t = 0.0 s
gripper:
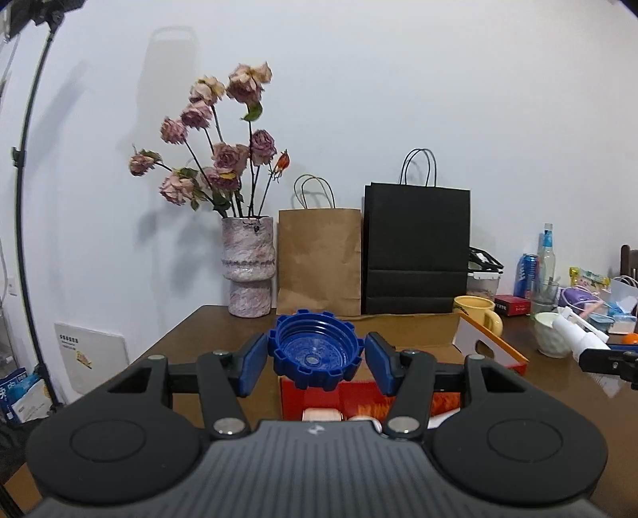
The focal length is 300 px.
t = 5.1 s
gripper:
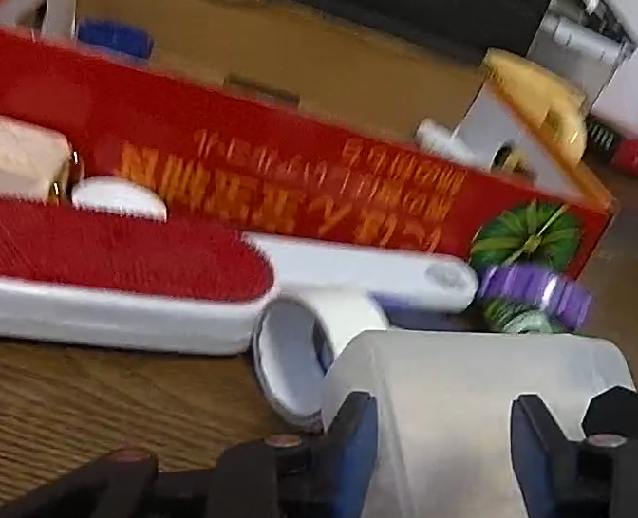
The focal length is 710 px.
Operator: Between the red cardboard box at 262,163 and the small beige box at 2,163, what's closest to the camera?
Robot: the small beige box
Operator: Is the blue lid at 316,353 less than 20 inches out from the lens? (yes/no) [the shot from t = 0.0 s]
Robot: yes
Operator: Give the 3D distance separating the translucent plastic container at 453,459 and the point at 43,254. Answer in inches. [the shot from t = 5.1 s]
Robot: 6 inches
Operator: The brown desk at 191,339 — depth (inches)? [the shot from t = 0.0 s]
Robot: 22 inches
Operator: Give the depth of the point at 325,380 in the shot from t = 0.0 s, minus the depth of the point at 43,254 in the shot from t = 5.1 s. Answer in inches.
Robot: -3 inches
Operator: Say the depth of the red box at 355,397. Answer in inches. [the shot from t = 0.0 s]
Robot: 12 inches
